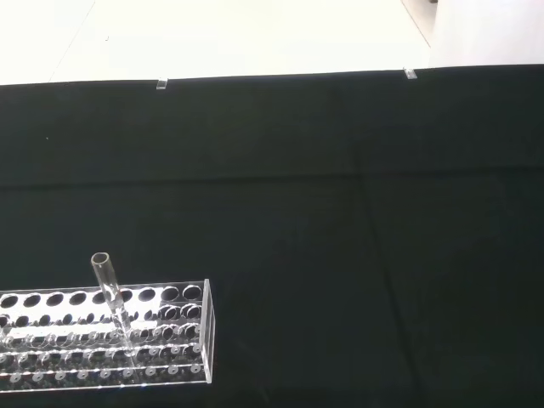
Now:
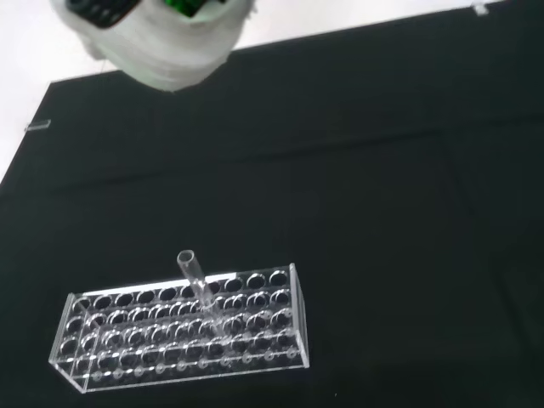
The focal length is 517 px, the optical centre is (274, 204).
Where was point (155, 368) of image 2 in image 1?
[54, 374]
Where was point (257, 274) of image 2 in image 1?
[171, 287]
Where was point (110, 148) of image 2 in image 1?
[41, 155]
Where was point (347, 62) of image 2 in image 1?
[286, 104]
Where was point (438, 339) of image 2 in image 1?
[336, 364]
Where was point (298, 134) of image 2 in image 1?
[232, 163]
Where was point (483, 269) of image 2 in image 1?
[384, 304]
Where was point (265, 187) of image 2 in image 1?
[193, 209]
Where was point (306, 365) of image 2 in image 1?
[208, 381]
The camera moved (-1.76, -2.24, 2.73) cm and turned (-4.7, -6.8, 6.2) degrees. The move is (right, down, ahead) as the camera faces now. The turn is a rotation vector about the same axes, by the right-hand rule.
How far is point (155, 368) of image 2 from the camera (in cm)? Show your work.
In image 1: (54, 374)
Lens distortion: small
With the camera's turn undone = (54, 374) rotated by (4.7, 6.8, -6.2) degrees = (143, 340)
Parallax in y = 340 − 368 = -28 px
Pixels from centre = 340 − 204 = 136 px
Depth = (focal length × move down − pixels from centre × move ahead) / parallax = (517 × (-2.24) − 136 × 2.73) / (-28) = (-1158.08 − 371.28) / (-28) = -1529.36 / (-28) = 54.6 cm
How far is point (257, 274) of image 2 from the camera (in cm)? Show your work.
In image 1: (171, 287)
Lens distortion: small
With the camera's turn undone = (171, 287) rotated by (4.7, 6.8, -6.2) degrees = (241, 250)
Parallax in y = 250 − 274 = -24 px
Pixels from centre = 250 − 204 = 46 px
Depth = (focal length × move down − pixels from centre × move ahead) / parallax = (517 × (-2.24) − 46 × 2.73) / (-24) = (-1158.08 − 125.58) / (-24) = -1283.66 / (-24) = 53.5 cm
